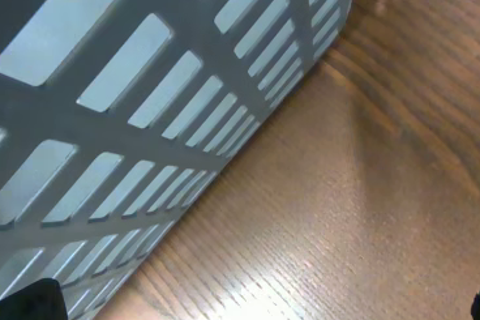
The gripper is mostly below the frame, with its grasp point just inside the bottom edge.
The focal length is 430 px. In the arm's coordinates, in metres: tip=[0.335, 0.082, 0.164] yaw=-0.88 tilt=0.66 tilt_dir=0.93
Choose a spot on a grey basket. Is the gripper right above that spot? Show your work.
Grey basket: at (60, 97)
Where the gripper would land: (312, 260)
Gap right in the image ≈ -0.035 m
Gap up in the image ≈ 0.042 m
Image right, in the arm's axes = (cos(yaw), sin(yaw)) = (cos(-0.88), sin(-0.88)) = (0.637, -0.771)
Image up, in the arm's axes = (-sin(yaw), cos(yaw)) = (0.771, 0.637)
Move = gap right · image right + gap up · image up = -0.035 · (0.637, -0.771) + 0.042 · (0.771, 0.637) = (0.010, 0.054) m
New position = tip + move = (0.335, 0.082) + (0.010, 0.054) = (0.345, 0.136) m
Length of the move = √(0.010² + 0.054²) = 0.055 m
Lined up (within 0.02 m)? 0.055 ≥ 0.02, so no
